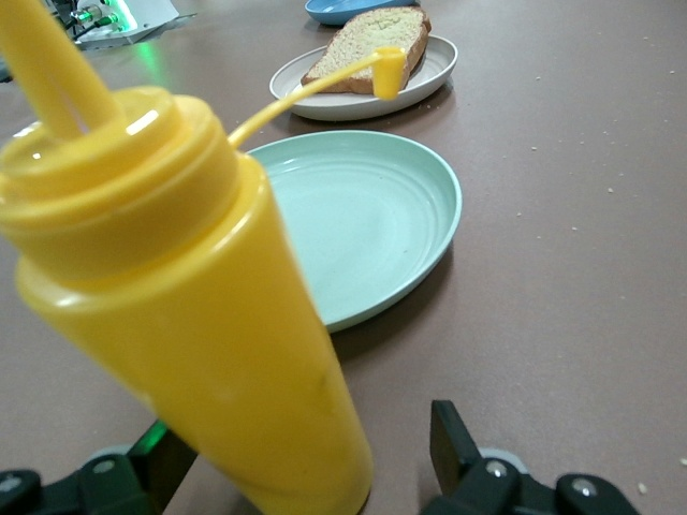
Prompt: Vertical offset of the yellow squeeze bottle w.r.t. gripper axis, gripper frame. (Unit: inches)
Response: up by 3.0

Prompt: Horizontal alignment with the bread requires moving which way, left or right?
Response: right

Prompt: How far must the arm move sideways so the gripper is aligned with the yellow squeeze bottle? (Unit: inches)
Response: left by 0.7

Prompt: Is the gripper going to be short of the bread even after moving 6 inches in the direction it points?
Response: Yes

